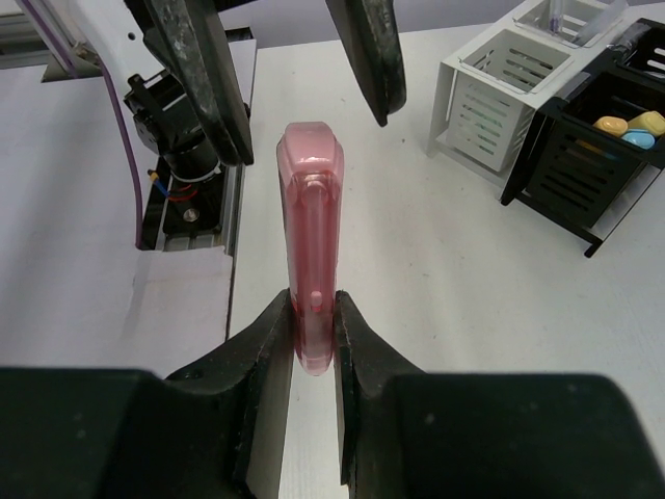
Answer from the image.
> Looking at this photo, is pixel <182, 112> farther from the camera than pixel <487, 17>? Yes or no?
No
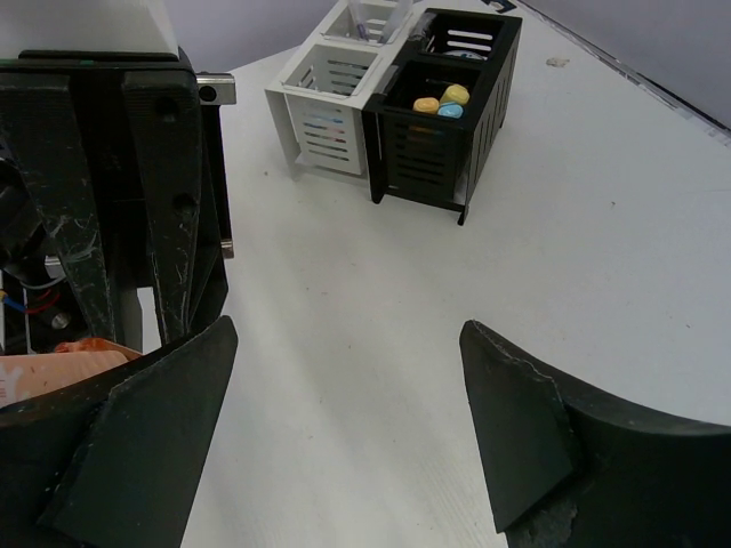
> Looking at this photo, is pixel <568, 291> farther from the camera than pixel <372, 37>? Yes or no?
No
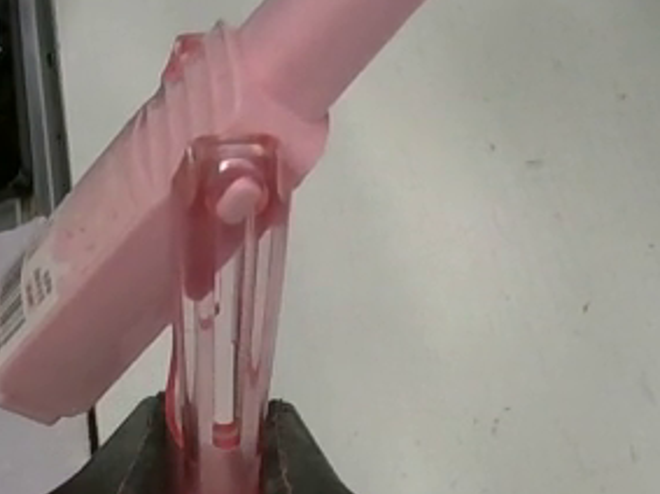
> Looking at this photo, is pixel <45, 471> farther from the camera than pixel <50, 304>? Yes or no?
Yes
